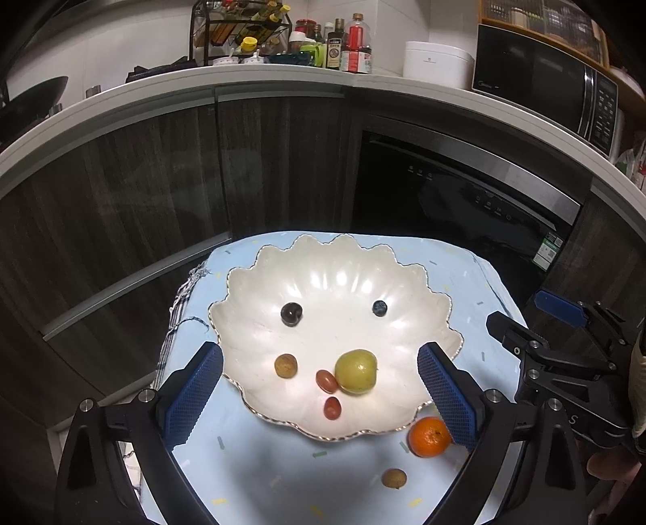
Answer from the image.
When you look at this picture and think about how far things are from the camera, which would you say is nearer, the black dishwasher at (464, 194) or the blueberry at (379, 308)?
The nearer one is the blueberry.
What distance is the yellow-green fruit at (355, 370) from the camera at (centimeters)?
Depth: 23.0 centimeters.
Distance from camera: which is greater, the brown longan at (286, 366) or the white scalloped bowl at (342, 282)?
The white scalloped bowl.
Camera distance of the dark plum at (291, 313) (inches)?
It's 12.1 inches away.
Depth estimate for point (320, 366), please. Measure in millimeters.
The camera is 277 millimeters from point (320, 366).
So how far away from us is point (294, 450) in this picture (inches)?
8.0 inches.
